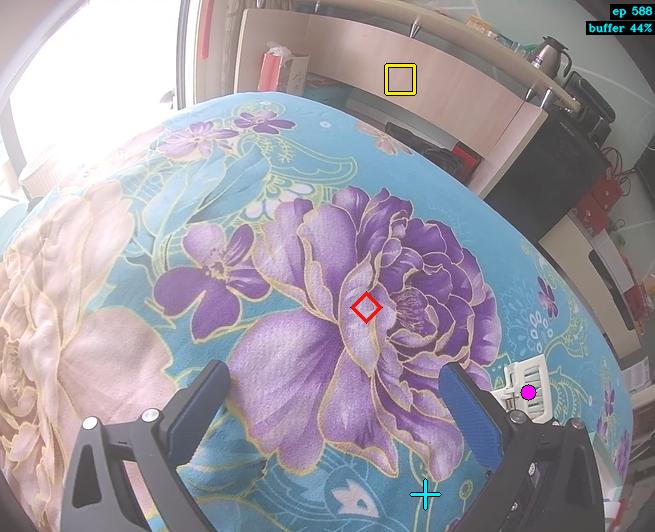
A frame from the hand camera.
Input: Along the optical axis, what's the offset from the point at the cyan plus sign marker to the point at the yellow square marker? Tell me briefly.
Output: It's 787 millimeters farther away.
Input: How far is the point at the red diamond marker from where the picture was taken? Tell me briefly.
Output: 149 millimeters, roughly.
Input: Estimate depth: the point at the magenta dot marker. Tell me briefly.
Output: That's 120 millimeters.
